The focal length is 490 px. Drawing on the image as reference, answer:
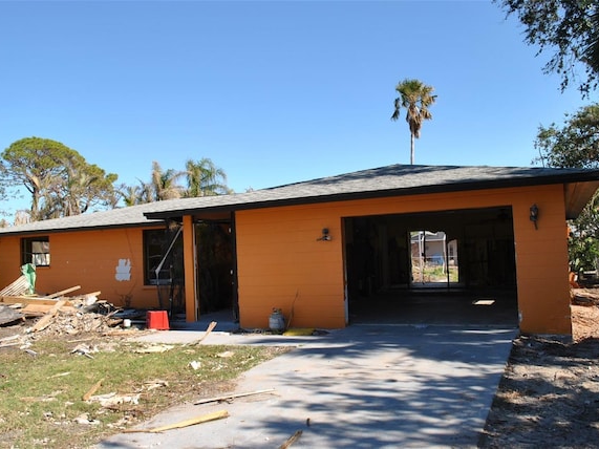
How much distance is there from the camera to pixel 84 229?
14.9 metres

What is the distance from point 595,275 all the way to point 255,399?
23356 millimetres

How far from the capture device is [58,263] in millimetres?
15948

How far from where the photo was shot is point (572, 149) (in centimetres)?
1934

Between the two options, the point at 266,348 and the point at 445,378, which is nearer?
the point at 445,378

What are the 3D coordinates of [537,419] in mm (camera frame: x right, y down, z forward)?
(2222, 1815, 4520)

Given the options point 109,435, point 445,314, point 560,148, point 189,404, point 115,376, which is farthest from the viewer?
point 560,148

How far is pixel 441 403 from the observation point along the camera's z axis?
196 inches

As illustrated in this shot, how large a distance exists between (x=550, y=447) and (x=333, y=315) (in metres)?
6.36

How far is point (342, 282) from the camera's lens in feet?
32.9

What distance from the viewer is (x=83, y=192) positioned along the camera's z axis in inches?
1504

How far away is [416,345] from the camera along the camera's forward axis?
7935mm

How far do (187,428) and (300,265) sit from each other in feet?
19.5

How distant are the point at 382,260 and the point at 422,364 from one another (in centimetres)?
1420

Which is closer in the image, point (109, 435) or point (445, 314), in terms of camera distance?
point (109, 435)

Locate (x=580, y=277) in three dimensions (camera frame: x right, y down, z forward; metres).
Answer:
(12.69, 2.39, 21.82)

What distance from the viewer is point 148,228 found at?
14.2 meters

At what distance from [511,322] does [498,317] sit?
3.11 feet

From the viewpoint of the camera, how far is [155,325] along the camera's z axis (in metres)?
11.3

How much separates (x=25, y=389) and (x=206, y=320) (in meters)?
5.97

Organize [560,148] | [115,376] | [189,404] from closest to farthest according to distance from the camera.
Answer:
[189,404], [115,376], [560,148]

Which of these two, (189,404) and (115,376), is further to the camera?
(115,376)

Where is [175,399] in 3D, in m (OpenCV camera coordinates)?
(-1.42, 2.01, 5.67)
